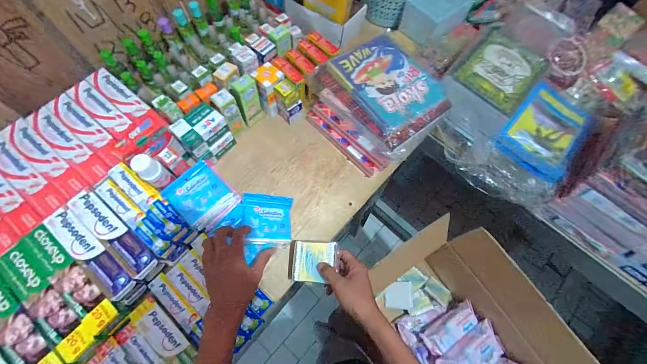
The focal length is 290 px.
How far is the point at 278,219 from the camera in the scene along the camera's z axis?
0.58 meters

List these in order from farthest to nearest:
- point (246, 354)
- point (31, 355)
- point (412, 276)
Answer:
point (246, 354), point (412, 276), point (31, 355)

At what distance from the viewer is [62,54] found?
24.14 inches

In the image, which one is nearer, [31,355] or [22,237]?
[31,355]

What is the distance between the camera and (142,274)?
0.49 m

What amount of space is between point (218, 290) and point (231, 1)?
0.71 metres

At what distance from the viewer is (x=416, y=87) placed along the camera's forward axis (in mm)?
609

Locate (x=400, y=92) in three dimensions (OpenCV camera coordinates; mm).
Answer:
(160, -184, 604)

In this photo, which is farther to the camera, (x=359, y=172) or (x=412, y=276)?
(x=412, y=276)

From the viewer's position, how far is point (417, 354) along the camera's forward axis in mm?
784

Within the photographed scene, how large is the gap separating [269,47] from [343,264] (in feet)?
1.64

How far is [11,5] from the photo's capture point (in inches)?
20.48

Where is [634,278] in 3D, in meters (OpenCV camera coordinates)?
(0.627, 0.194, 0.588)

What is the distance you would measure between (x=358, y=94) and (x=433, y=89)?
6.09 inches

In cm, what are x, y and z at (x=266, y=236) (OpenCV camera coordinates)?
(-10.6, 10.1, 54.7)

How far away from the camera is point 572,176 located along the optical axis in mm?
568

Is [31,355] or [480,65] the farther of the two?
[480,65]

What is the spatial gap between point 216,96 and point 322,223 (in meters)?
0.34

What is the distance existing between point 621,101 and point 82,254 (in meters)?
1.13

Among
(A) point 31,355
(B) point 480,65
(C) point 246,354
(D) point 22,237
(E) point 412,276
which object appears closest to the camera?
(A) point 31,355

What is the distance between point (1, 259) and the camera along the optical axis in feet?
1.60

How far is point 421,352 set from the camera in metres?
0.78

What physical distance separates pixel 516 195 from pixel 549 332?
302 mm
